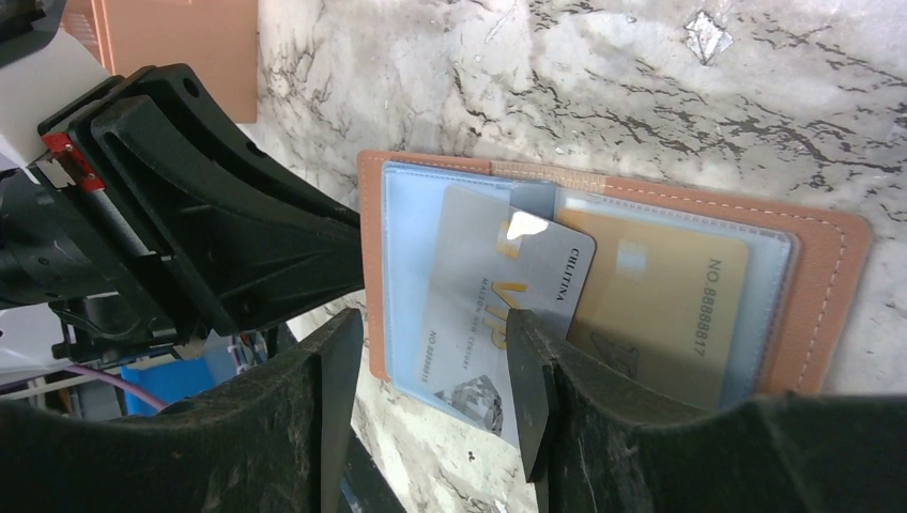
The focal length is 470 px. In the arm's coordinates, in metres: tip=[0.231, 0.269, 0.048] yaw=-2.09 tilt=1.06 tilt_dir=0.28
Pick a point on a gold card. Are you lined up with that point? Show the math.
Gold card: at (656, 310)
Where the gripper would land if it went straight down: (478, 305)
Offset right in the image ≈ 0.058 m
Offset up in the image ≈ 0.011 m
Image right, in the arm's axes = (cos(yaw), sin(yaw)) = (cos(-2.09), sin(-2.09)) = (-0.496, -0.868)
Image up, in the arm's axes = (-sin(yaw), cos(yaw)) = (0.868, -0.496)
Move = offset right × image right + offset up × image up = 0.058 × (-0.496, -0.868) + 0.011 × (0.868, -0.496) = (-0.019, -0.056) m
Goal = tip + move = (0.231, 0.269) + (-0.019, -0.056) = (0.212, 0.213) m
Distance to move = √((-0.019)² + (-0.056)²) = 0.059 m
Lined up (within 0.02 m)? 0.059 ≥ 0.02, so no
